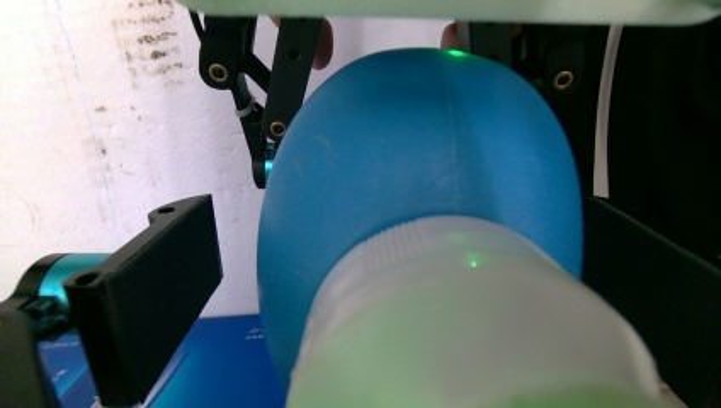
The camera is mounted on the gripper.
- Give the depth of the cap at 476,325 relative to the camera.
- 4.6 centimetres.
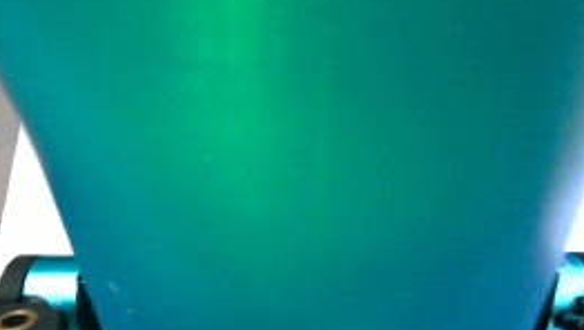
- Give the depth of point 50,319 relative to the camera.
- 6.3 centimetres.
